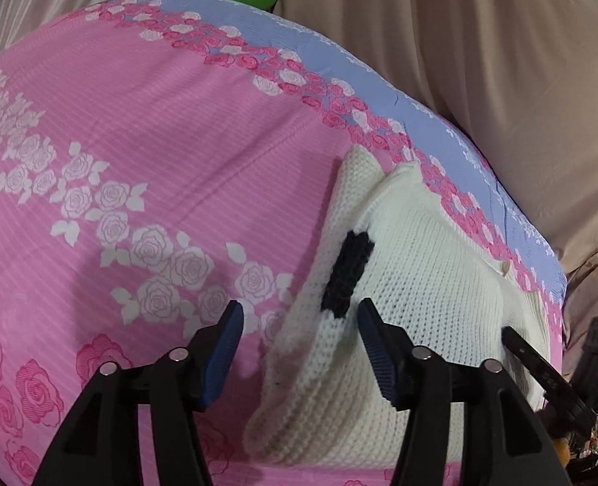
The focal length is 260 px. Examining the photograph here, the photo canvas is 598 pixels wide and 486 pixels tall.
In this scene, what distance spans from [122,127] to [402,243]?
228 millimetres

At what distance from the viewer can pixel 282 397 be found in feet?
0.343

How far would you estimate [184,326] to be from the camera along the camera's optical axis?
0.122 meters

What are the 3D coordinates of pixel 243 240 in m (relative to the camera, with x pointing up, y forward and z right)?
(0.002, 0.159, -0.035)

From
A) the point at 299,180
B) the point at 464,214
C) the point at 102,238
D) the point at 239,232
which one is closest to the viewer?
the point at 102,238

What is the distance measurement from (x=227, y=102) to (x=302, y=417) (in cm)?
24.5

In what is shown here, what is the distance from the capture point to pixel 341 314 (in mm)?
122

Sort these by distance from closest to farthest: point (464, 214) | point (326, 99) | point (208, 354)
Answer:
point (208, 354) < point (326, 99) < point (464, 214)

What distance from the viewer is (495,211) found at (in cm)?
41.7

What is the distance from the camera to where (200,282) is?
0.136 metres

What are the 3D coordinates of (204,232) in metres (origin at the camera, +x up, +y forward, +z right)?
(0.006, 0.148, -0.057)

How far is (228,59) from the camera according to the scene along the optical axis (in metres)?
0.246

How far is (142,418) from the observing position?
0.287ft

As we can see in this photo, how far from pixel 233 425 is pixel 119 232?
126mm

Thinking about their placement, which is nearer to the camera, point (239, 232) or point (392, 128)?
point (239, 232)

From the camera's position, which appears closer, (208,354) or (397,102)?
(208,354)

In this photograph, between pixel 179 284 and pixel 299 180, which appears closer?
pixel 179 284

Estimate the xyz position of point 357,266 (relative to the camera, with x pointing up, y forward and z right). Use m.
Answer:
(-0.013, 0.138, 0.032)

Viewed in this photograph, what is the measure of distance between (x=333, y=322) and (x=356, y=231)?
0.195 feet

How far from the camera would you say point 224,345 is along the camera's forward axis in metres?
0.088

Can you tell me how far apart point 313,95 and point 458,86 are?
419mm

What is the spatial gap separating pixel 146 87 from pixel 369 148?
25.0 centimetres

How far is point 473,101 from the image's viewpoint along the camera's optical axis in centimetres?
42.3
